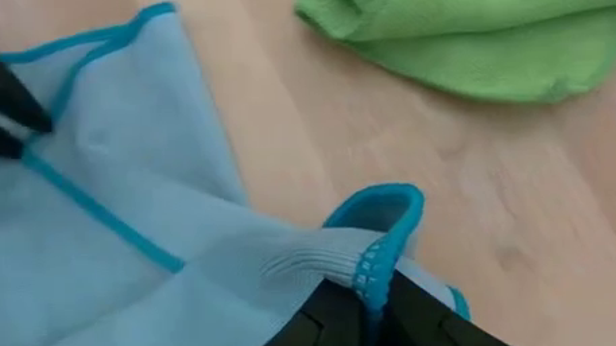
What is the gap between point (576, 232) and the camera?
0.177 metres

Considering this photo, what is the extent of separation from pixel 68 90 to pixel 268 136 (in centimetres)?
10.2

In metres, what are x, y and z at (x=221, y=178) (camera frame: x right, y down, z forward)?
(-0.038, 0.003, 0.196)

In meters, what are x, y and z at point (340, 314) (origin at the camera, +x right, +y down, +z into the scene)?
(0.005, 0.024, 0.071)

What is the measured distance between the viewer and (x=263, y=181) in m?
0.198

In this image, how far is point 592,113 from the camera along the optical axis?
0.606 ft

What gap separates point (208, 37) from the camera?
21.4cm

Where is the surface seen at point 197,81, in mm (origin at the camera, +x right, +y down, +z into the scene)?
(-51, -42, 206)

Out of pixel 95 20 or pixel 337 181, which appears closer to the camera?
pixel 337 181

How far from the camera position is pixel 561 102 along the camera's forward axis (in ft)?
0.615

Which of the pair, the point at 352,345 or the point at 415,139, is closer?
the point at 352,345

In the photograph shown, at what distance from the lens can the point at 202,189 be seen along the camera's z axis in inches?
7.76

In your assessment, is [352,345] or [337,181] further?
[337,181]

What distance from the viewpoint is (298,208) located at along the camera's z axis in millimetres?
193

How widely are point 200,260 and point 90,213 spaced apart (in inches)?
2.33

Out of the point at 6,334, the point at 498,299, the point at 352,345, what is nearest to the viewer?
the point at 352,345

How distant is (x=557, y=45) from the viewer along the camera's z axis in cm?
17.9

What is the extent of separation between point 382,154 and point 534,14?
8.1 centimetres

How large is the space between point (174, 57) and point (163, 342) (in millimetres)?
129

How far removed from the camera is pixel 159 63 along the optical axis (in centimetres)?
20.9

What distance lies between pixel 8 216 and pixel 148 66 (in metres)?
0.098

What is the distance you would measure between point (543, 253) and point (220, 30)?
0.176 m

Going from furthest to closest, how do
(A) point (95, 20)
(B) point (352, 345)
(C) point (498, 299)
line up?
(A) point (95, 20) > (C) point (498, 299) > (B) point (352, 345)
